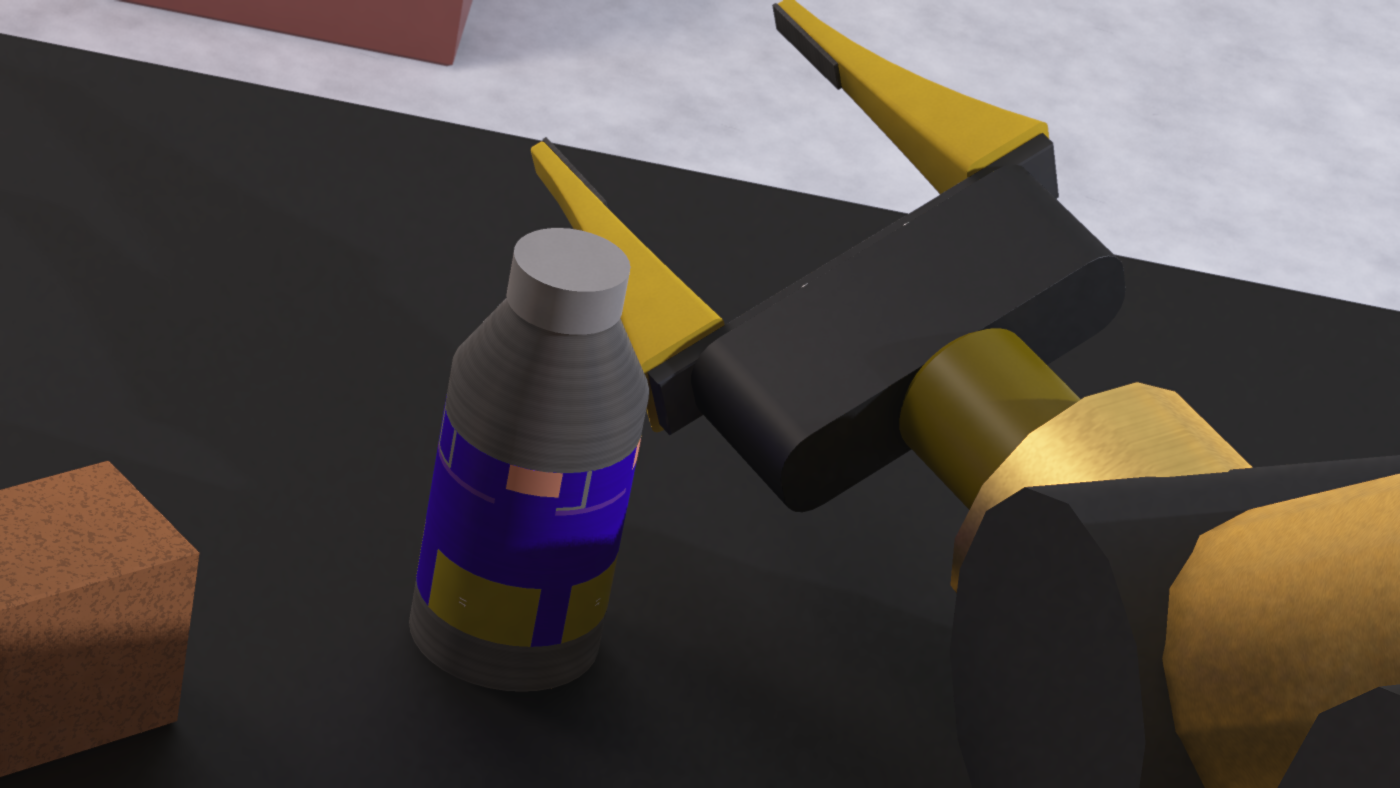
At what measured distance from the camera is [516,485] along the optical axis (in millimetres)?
1102

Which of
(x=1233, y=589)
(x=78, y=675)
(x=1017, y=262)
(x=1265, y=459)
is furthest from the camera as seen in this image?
(x=1265, y=459)

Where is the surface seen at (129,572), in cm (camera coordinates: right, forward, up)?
(-14.1, 106.1, -4.4)

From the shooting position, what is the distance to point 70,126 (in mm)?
1339

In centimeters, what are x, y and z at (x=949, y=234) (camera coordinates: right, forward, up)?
(6.8, 117.2, 4.3)

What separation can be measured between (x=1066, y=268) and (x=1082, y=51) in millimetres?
1782

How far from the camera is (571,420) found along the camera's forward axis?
43.04 inches

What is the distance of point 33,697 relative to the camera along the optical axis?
3.489ft

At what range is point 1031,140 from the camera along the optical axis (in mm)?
1195

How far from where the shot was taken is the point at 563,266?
1.091 m

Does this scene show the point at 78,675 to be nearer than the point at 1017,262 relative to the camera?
Yes

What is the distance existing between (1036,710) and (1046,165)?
0.191 m

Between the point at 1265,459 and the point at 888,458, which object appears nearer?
the point at 888,458

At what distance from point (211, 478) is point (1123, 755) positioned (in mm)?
295

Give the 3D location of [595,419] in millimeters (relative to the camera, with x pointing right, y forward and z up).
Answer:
(-27, 1096, -7)

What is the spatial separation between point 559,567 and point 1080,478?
0.138 metres

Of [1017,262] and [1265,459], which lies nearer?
[1017,262]

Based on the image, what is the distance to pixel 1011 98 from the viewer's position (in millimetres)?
2849

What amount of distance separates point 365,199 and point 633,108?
142.4cm

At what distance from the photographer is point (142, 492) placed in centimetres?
118.4

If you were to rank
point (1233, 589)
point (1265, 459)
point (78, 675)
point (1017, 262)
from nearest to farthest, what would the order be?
1. point (1233, 589)
2. point (78, 675)
3. point (1017, 262)
4. point (1265, 459)

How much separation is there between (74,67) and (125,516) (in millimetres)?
325

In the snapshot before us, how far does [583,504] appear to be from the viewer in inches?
43.64
